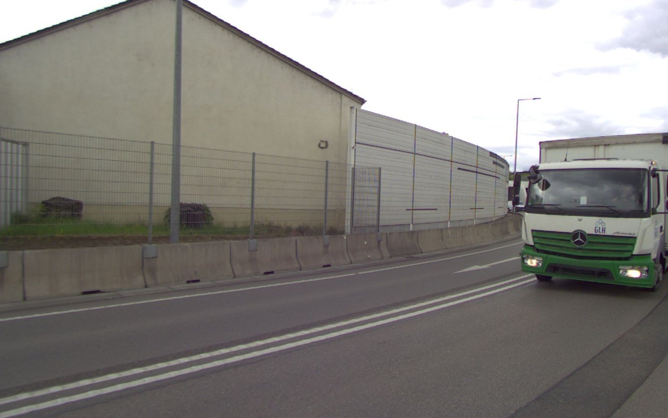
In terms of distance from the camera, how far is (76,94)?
15986mm

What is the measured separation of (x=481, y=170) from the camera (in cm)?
2539

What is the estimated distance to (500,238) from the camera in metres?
22.7

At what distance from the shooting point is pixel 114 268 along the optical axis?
8745 millimetres

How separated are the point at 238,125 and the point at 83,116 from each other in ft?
17.9

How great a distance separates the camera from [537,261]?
29.8 ft

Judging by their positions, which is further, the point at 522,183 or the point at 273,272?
the point at 273,272

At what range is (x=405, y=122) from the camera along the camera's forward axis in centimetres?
1762

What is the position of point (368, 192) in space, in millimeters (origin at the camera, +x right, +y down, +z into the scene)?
(1223, -567, 15875)

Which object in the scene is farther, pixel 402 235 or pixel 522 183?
pixel 402 235

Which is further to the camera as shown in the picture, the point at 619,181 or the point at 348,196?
the point at 348,196

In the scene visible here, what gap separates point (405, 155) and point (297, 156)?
14.1 feet

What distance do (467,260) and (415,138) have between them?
645 centimetres

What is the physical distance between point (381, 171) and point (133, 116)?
935cm

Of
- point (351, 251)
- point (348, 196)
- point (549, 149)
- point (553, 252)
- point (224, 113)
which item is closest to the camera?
point (553, 252)

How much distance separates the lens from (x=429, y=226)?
19.7 meters

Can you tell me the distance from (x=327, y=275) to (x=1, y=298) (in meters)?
6.32

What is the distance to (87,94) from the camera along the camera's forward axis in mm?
16058

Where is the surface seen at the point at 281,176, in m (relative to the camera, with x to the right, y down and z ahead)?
(-2.03, -1.21, 17.28)

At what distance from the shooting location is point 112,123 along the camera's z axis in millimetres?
16234

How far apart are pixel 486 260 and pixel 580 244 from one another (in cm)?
529

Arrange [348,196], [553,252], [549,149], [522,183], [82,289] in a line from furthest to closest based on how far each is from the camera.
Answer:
[348,196] > [549,149] > [522,183] > [553,252] > [82,289]

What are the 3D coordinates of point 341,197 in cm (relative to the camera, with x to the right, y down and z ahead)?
(32, -46, 1761)
